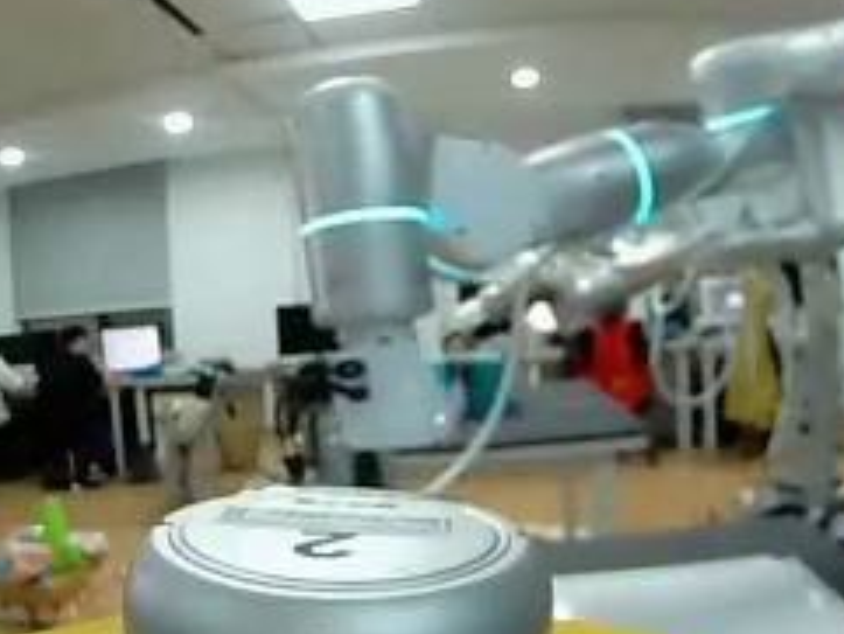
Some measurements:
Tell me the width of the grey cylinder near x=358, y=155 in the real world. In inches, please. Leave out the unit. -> 3.7
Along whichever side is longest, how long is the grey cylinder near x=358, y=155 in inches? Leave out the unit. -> 7.5
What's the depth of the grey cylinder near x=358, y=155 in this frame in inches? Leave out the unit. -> 21.5
